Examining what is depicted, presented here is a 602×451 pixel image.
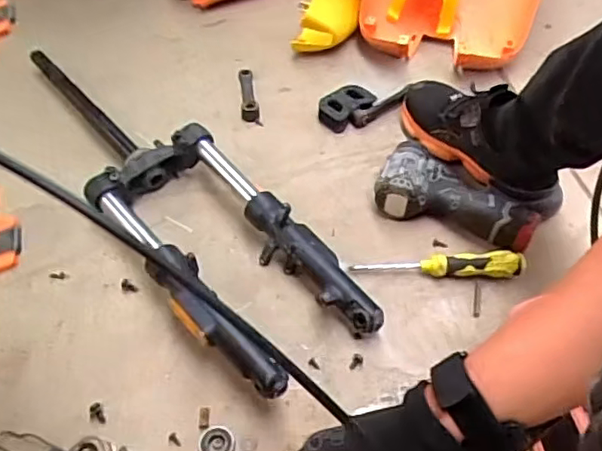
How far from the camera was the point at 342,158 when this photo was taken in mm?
862

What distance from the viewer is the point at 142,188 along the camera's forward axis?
800 mm

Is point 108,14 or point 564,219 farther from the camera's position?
point 108,14

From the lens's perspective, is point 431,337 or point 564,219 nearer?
point 431,337

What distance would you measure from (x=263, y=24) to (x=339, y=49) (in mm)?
164

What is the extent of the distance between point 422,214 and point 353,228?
0.090m

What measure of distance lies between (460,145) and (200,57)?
484 mm

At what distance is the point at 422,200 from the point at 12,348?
1.674ft

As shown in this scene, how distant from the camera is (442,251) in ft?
2.428

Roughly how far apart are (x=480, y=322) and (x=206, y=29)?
728mm

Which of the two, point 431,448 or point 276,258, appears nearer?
point 431,448

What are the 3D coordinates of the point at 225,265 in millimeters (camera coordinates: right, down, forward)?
(-92, 48, 731)

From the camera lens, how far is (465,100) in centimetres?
79.9

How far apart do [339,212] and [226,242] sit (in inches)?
6.05

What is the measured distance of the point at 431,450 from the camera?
0.339 metres

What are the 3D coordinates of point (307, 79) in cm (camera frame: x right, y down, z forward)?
(1.1, -24.0, 99.0)

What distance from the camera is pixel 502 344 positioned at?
0.340 m

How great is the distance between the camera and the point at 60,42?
1033 mm

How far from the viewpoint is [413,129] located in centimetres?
88.2

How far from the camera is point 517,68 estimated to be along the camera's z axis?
100.7 cm

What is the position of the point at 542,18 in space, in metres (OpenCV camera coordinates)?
(0.442, -0.379, 1.099)

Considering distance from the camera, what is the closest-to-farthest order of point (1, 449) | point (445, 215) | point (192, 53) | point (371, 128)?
point (1, 449)
point (445, 215)
point (371, 128)
point (192, 53)

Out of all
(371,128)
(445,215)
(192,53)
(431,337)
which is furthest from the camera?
(192,53)
